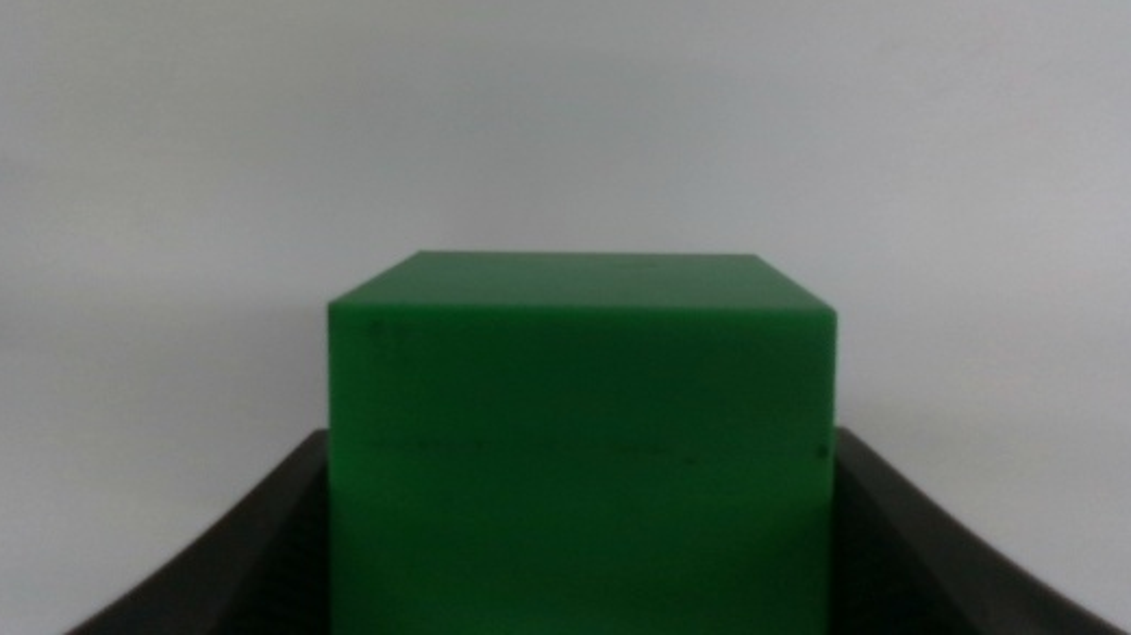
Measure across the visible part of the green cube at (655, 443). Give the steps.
True size ≈ 5.1 cm
Edge pixels: (331, 443), (831, 443)
Size in pixels = 831 - 331 = 500 px
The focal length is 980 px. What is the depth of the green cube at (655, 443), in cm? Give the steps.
Distance = focal length · true size / size in pixels = 980 · 5.1 / 500 = 10.0 cm
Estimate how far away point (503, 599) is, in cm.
10.2
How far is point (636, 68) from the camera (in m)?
0.258
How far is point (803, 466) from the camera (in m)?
0.101
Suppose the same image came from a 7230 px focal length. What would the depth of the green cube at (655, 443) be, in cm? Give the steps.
Distance = focal length · true size / size in pixels = 7230 · 5.1 / 500 = 73.7 cm
